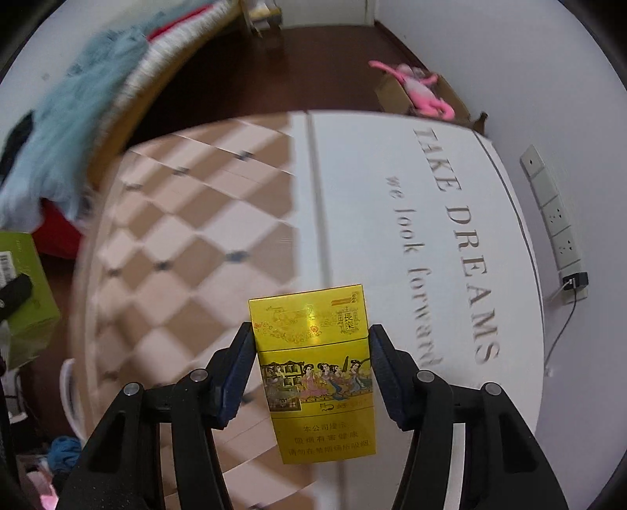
I'd like to know which is nearer the camera: pixel <455, 101> or pixel <376, 76>.
Answer: pixel <455, 101>
Can you tell how far pixel <192, 91> is from the camera?
Answer: 106.3 centimetres
How much is the distance from pixel <376, 76> to pixel <371, 104>?
Answer: 33.2 centimetres
Which one's nearer, pixel <371, 104> or pixel <183, 243>?
Answer: pixel <183, 243>
